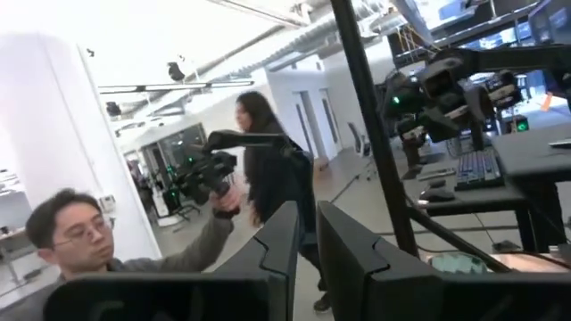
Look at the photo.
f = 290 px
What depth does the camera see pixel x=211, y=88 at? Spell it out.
five hundred twenty-seven centimetres
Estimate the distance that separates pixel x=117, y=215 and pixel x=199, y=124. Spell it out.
three hundred thirty-two centimetres
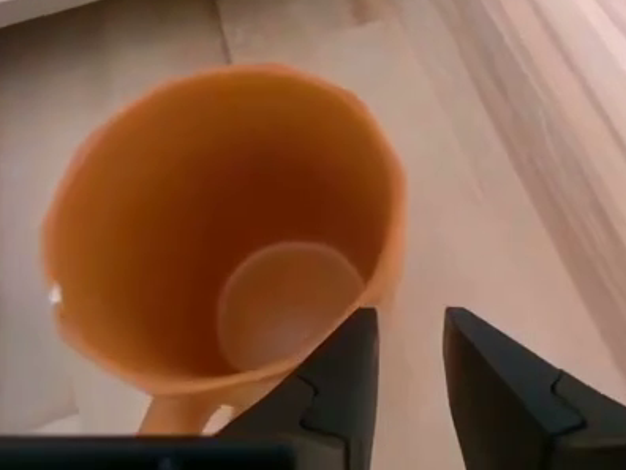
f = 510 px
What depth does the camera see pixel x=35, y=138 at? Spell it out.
twenty-seven centimetres
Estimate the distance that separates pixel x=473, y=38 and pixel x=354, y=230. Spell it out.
fourteen centimetres
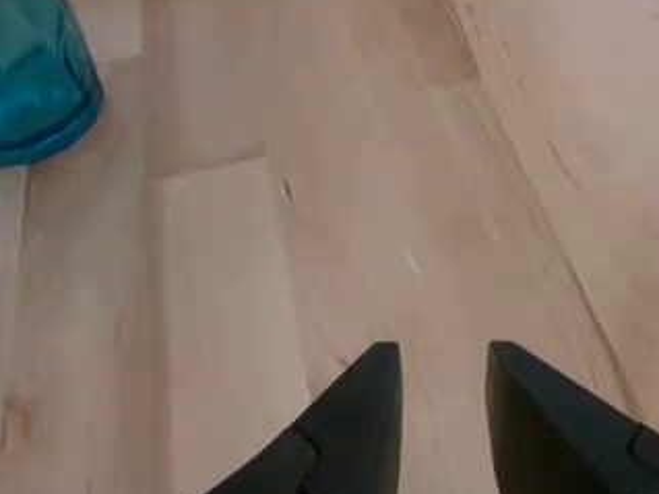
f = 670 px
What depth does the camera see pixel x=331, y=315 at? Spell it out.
twenty-one centimetres
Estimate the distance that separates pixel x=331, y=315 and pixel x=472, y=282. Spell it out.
five centimetres
